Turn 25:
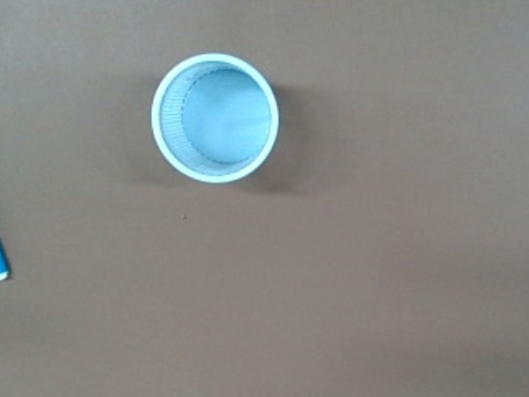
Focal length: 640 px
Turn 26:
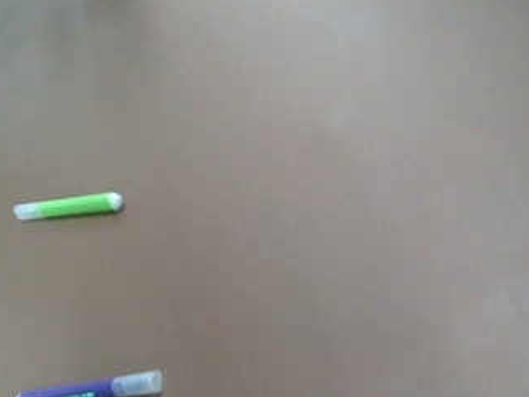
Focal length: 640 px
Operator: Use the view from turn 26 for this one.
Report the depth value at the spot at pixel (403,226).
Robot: ~17.1 inches
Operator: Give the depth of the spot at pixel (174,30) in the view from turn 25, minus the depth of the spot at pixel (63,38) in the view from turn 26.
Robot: -10.9 inches
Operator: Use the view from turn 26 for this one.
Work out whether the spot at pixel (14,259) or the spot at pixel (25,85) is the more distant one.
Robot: the spot at pixel (25,85)
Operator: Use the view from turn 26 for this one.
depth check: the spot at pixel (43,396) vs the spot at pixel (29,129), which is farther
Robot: the spot at pixel (29,129)
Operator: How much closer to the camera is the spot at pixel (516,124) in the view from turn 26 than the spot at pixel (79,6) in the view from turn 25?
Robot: 4.6 inches
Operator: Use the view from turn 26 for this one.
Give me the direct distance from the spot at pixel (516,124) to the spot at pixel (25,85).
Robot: ~23.6 inches
